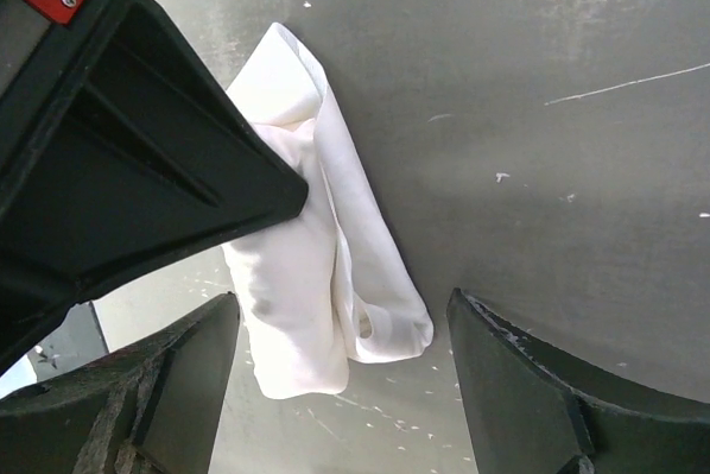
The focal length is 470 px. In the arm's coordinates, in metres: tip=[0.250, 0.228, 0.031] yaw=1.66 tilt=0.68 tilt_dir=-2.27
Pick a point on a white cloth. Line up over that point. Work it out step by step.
White cloth: pixel (328, 296)
Spot straight below the gripper: (359, 290)
Offset right in the picture ≈ -0.010 m
Offset up in the picture ≈ -0.005 m
Picture right, in the arm's axes = (cos(yaw), sin(yaw)) = (cos(1.66), sin(1.66)) = (-0.089, 0.996)
Picture up, in the arm's axes = (-sin(yaw), cos(yaw)) = (-0.996, -0.089)
Move = offset right * picture right + offset up * picture up = -0.010 * (-0.089, 0.996) + (-0.005) * (-0.996, -0.089) = (0.006, -0.010) m
Goal = tip + move = (0.250, 0.228) + (0.006, -0.010) = (0.256, 0.218) m
Distance to move = sqrt(0.006^2 + (-0.010)^2) = 0.012 m
Already lined up (within 0.02 m)? 0.012 < 0.02, so yes
